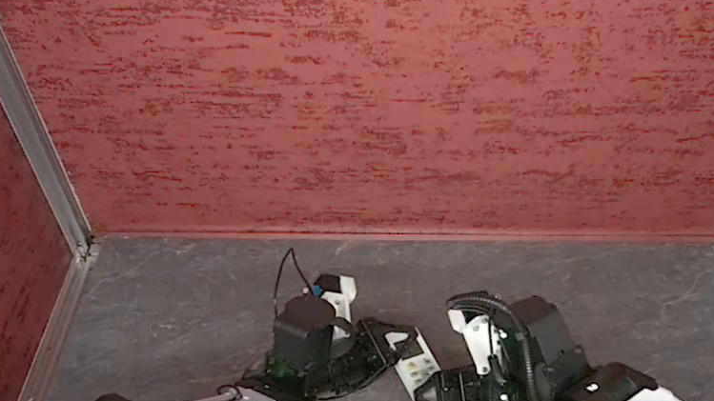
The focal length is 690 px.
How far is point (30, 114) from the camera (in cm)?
105.7
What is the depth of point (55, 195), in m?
1.19
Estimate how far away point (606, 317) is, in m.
1.13
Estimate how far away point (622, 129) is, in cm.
109.1
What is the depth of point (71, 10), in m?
0.95
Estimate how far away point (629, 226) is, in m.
1.26
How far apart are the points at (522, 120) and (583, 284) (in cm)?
30.2
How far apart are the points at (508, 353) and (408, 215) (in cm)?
59.0
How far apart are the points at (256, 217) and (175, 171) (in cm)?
16.2
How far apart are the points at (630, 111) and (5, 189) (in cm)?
96.0
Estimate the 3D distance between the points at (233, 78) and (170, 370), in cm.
45.1
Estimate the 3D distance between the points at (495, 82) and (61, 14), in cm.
61.8
